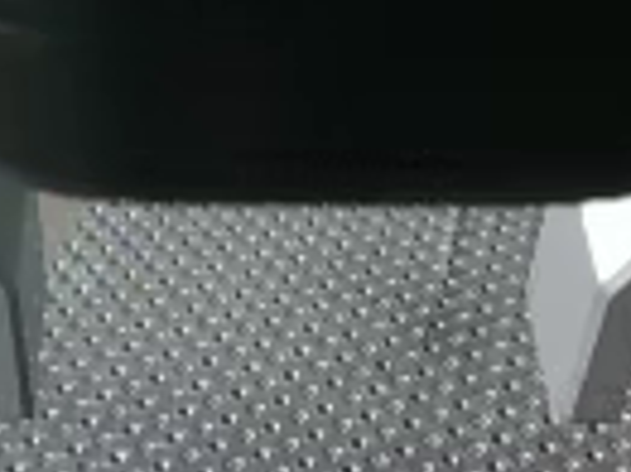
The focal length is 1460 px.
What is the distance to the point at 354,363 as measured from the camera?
69.8 centimetres

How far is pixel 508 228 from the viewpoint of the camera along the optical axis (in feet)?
2.663

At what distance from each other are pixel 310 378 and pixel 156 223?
0.515 ft

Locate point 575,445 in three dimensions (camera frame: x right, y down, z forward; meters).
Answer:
(0.115, 0.093, 0.656)

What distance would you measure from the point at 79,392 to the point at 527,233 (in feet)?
0.895

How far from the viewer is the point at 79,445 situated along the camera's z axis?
25.04 inches

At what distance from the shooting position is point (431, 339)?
0.719m

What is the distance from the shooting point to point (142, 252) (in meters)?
0.770

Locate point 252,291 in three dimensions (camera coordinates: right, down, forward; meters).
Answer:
(-0.032, 0.028, 0.747)

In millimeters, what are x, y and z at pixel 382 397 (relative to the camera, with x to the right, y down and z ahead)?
(31, 75, 677)

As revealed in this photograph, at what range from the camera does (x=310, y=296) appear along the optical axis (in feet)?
2.440

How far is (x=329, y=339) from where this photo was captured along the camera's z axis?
0.715 metres

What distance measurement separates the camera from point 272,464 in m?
0.633

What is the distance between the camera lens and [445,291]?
0.756 m
